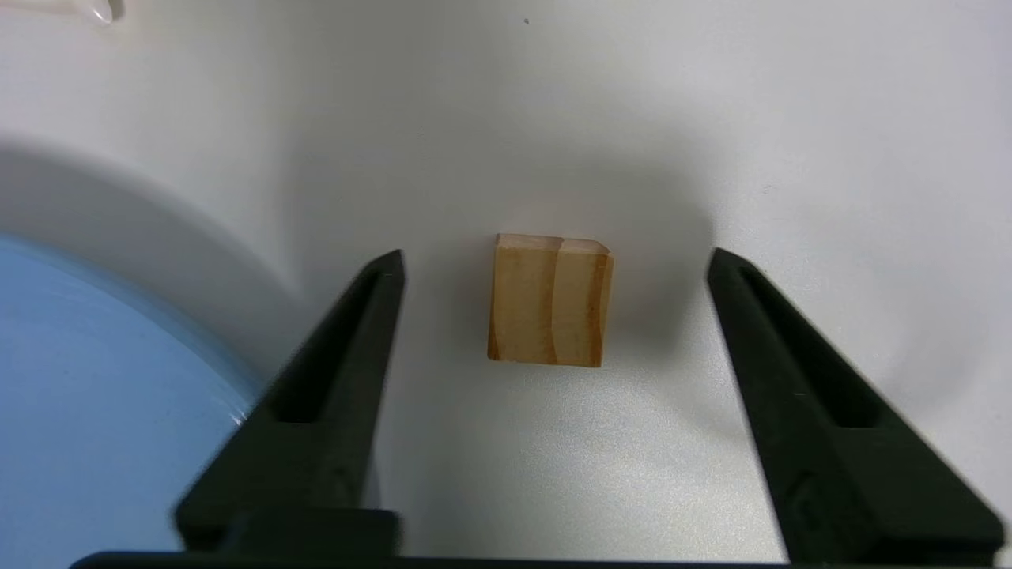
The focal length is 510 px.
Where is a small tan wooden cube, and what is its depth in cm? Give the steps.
Position in the image: (553, 269)
Endpoints: (492, 296), (607, 305)
Size in the image = √((607 - 492)² + (305 - 296)²) = 115 px
Actual size ≈ 2.4 cm
Depth = focal length × actual size / size in the image = 510 × 2.4 / 115 = 10.6 cm
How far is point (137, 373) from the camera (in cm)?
12.8
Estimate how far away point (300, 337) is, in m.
0.134
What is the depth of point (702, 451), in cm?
14.3
